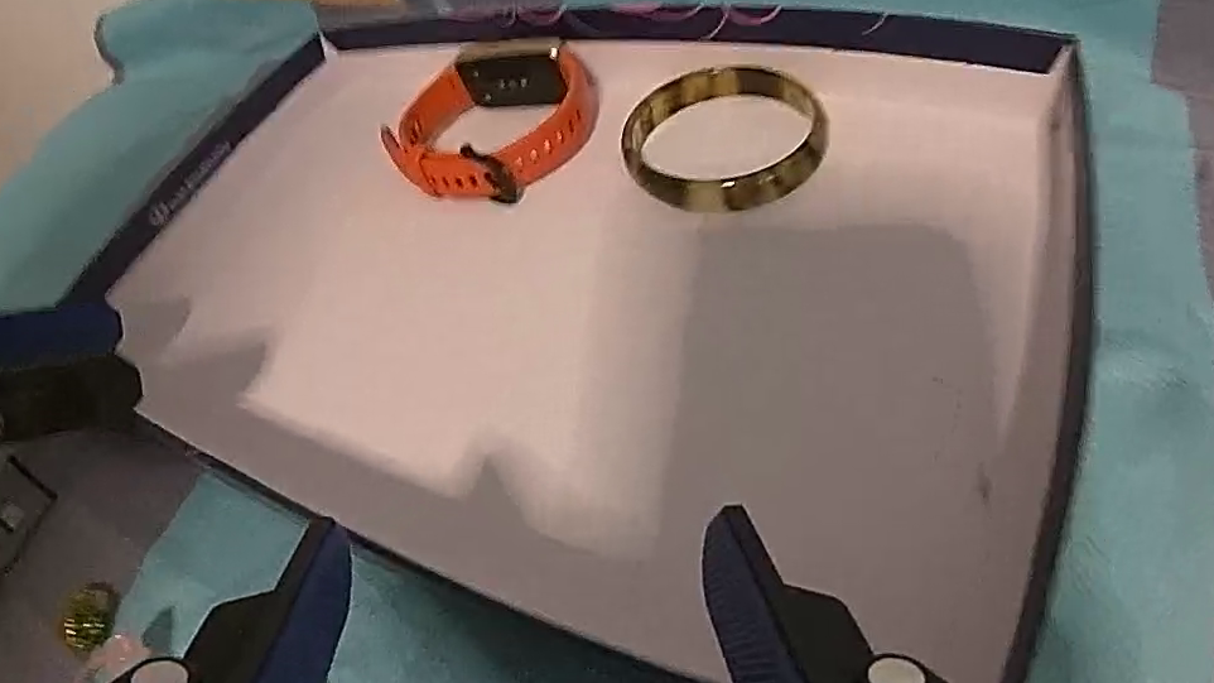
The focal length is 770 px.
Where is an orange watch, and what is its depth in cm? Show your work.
Position in the image: (494, 72)
Opposite edges: (425, 192), (571, 51)
Size in the image = sqrt((571 - 425)^2 + (192 - 51)^2) = 203 px
Physical size ≈ 6.8 cm
Distance = focal length * physical size / size in the image = 770 * 6.8 / 203 = 25.8 cm
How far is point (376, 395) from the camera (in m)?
0.21
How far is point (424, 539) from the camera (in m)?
0.17
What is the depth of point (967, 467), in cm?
13.8
